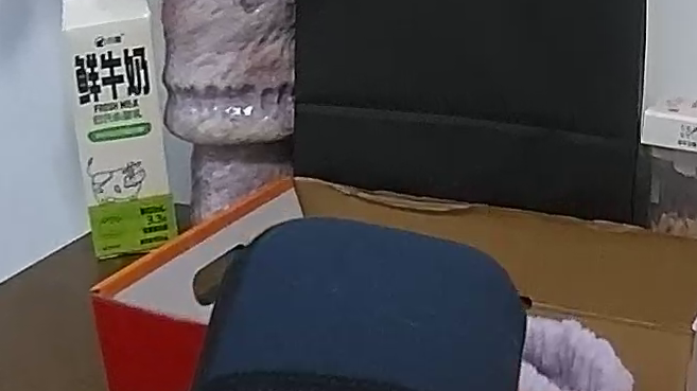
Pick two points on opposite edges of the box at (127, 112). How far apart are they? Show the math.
Actual size ≈ 7.1 cm
Opposite edges: (74, 119), (161, 109)
Size in the image = √((161 - 74)² + (119 - 109)²) = 88 px
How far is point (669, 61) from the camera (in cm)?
55.9
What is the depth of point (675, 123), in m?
0.452
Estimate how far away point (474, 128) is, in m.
0.530
